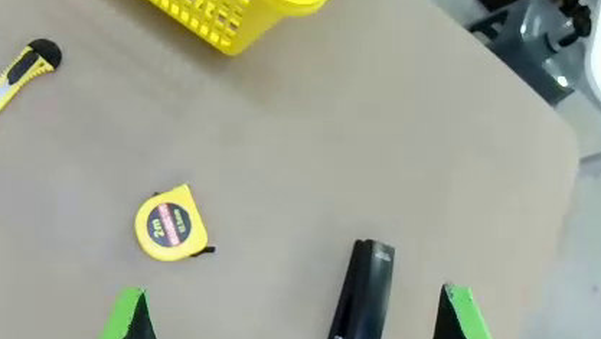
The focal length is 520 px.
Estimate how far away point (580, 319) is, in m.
1.608
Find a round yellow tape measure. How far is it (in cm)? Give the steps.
Pixel: (170, 231)
Edge pixels: (155, 194), (181, 257)
Span in pixels = √((181 − 155)² + (257 − 194)²) = 68 px
Physical span ≈ 5.6 cm
Distance from the camera = focal length × physical span ÷ span in pixels = 520 × 5.6 ÷ 68 = 42.8 cm
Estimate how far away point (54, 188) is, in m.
0.403
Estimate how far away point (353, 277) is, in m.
0.445
